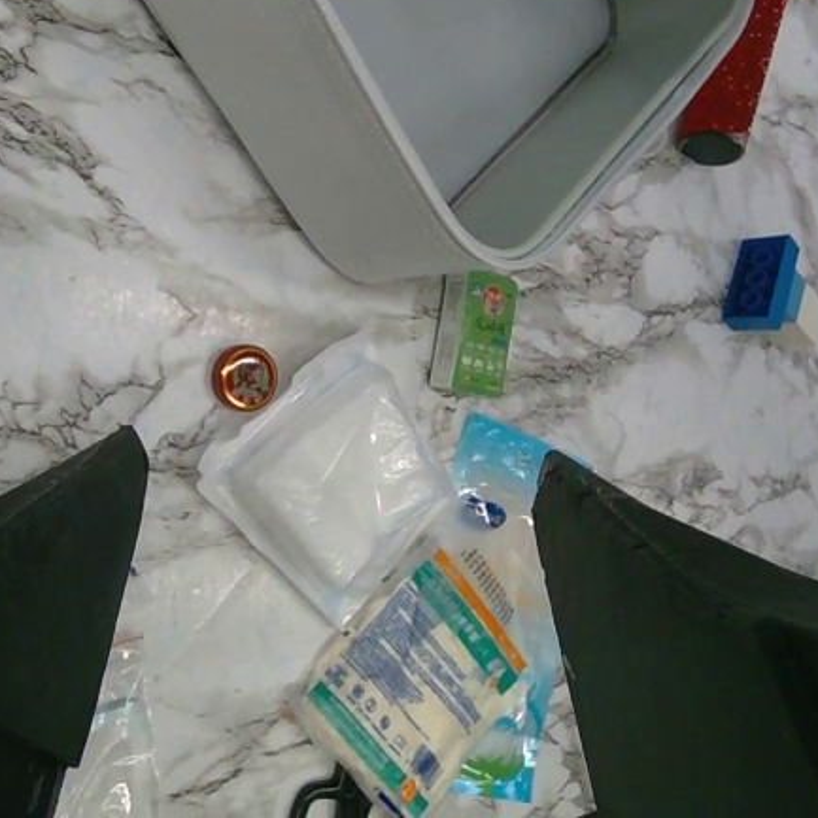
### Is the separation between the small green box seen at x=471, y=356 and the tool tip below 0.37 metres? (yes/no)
yes

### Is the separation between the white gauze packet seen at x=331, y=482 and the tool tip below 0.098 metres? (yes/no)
no

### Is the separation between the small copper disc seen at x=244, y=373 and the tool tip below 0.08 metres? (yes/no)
no

